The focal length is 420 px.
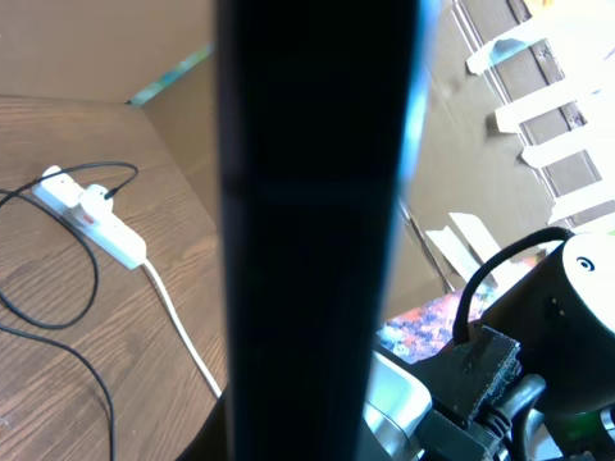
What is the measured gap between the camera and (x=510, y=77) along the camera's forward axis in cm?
96.0

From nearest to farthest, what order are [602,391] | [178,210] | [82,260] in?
[602,391], [82,260], [178,210]

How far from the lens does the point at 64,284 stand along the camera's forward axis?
0.538 m

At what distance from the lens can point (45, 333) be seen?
476 millimetres

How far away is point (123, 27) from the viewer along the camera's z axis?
67.5cm

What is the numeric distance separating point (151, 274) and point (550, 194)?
0.901 meters

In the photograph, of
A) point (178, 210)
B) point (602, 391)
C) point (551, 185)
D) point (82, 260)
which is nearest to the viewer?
point (602, 391)

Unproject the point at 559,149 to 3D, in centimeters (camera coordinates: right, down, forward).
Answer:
(56.4, -18.3, 98.9)

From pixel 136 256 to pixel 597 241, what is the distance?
0.641 metres

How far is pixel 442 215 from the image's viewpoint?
3.430 ft

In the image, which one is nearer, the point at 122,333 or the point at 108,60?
the point at 122,333

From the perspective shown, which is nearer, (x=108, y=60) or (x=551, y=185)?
(x=108, y=60)

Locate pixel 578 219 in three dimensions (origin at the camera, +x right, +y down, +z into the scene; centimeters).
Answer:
(62.6, -2.5, 102.3)

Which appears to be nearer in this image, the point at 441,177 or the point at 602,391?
the point at 602,391

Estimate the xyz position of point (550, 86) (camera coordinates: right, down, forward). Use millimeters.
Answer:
(528, -316, 959)

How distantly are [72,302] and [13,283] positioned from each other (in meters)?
0.084

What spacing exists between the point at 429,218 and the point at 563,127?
1.128 ft

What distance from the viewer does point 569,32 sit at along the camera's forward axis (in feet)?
3.051

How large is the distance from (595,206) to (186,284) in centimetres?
93.5

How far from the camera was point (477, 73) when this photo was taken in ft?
3.161

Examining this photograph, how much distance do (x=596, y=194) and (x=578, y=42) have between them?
0.334 meters

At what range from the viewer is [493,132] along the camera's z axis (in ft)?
3.248

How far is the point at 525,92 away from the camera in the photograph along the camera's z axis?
96.5 cm
